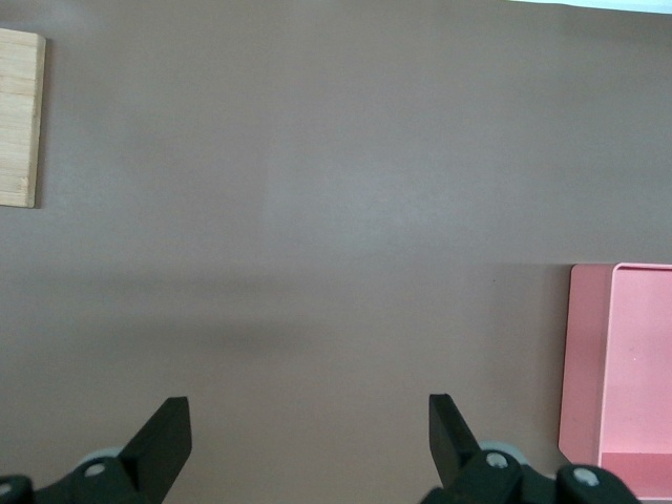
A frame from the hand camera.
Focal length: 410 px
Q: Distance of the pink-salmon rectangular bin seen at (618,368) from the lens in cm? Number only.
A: 63.1
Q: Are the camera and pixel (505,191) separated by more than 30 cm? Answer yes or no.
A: yes
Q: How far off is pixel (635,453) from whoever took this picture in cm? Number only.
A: 63.7
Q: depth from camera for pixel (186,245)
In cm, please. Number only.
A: 59.2
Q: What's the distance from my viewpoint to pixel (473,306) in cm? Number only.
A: 62.0
